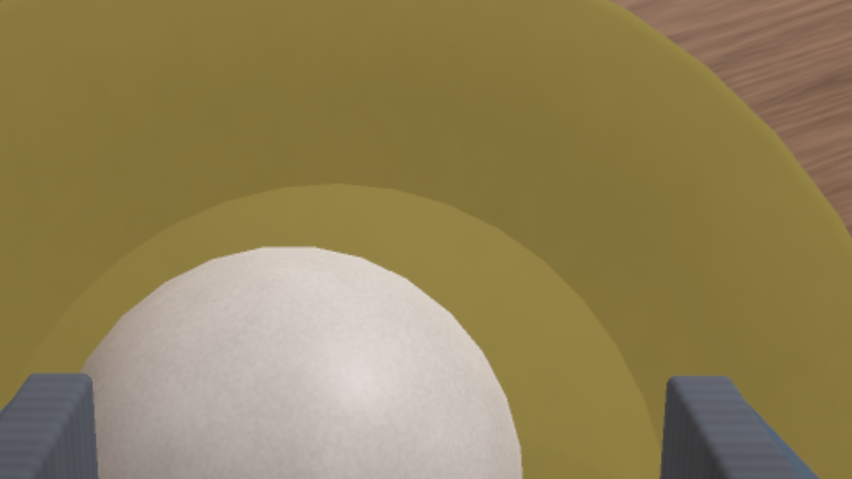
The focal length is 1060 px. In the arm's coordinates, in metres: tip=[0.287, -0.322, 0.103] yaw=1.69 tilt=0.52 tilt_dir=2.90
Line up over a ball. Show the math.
Ball: pixel (300, 413)
Where the gripper would land: (362, 449)
Gap right in the image ≈ -0.008 m
Gap up in the image ≈ 0.005 m
Image right, in the arm's axes = (cos(yaw), sin(yaw)) = (cos(1.69), sin(1.69)) = (-0.119, 0.993)
Image up, in the arm's axes = (-sin(yaw), cos(yaw)) = (-0.993, -0.119)
Move = gap right × image right + gap up × image up = -0.008 × (-0.119, 0.993) + 0.005 × (-0.993, -0.119) = (-0.004, -0.009) m
New position = tip + move = (0.287, -0.322) + (-0.004, -0.009) = (0.283, -0.331) m
Length of the move = √((-0.004)² + (-0.009)²) = 0.010 m
Lined up already (within 0.02 m)? 0.010 < 0.02, so yes
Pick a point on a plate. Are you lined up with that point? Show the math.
Plate: pixel (277, 138)
Where the gripper would land: (362, 449)
Gap right in the image ≈ -0.005 m
Gap up in the image ≈ 0.059 m
Image right, in the arm's axes = (cos(yaw), sin(yaw)) = (cos(1.69), sin(1.69)) = (-0.119, 0.993)
Image up, in the arm's axes = (-sin(yaw), cos(yaw)) = (-0.993, -0.119)
Move = gap right × image right + gap up × image up = -0.005 × (-0.119, 0.993) + 0.059 × (-0.993, -0.119) = (-0.058, -0.012) m
New position = tip + move = (0.287, -0.322) + (-0.058, -0.012) = (0.229, -0.334) m
Length of the move = √((-0.058)² + (-0.012)²) = 0.059 m
Lined up (within 0.02 m)? 0.059 ≥ 0.02, so no
